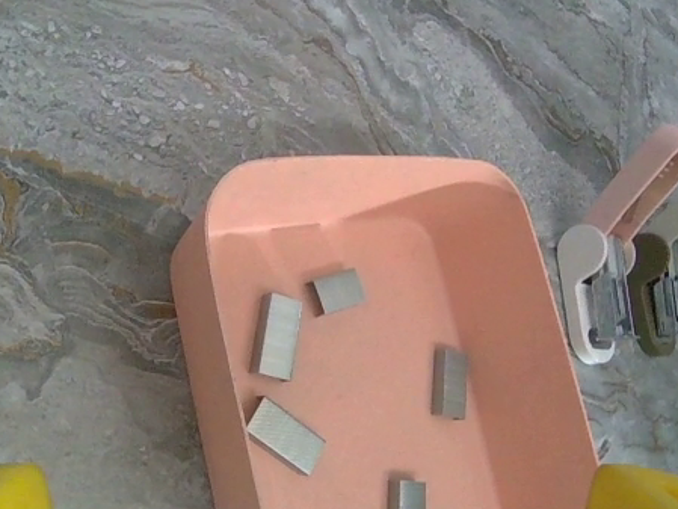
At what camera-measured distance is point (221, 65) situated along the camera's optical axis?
8.38 inches

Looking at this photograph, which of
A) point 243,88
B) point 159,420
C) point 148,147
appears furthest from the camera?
point 243,88

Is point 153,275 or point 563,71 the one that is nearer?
point 153,275

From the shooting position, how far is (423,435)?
0.720 feet

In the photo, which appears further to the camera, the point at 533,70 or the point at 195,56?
the point at 533,70

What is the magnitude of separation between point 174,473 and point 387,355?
0.09m

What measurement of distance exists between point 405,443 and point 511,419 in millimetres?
45

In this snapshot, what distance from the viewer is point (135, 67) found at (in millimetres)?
192

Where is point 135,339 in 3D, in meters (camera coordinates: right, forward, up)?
(-0.060, 0.169, -0.025)

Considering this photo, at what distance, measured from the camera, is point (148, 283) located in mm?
176

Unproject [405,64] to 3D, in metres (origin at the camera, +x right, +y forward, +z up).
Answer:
(0.030, 0.273, 0.086)

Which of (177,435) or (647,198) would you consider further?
(647,198)

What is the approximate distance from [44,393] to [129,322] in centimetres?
3.0

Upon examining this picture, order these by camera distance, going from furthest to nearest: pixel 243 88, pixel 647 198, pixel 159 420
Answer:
pixel 647 198, pixel 243 88, pixel 159 420

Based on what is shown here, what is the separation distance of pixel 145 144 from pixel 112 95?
1.8 cm

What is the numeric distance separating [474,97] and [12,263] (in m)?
0.22

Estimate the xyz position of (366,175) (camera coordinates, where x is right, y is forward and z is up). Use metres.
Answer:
(0.008, 0.189, 0.025)

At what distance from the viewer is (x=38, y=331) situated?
154 millimetres

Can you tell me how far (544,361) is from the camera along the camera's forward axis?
0.717ft

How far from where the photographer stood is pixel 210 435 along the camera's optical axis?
0.16 m

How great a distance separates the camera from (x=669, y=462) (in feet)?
1.04

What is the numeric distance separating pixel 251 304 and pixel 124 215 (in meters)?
0.05

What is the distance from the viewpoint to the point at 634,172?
0.910 feet
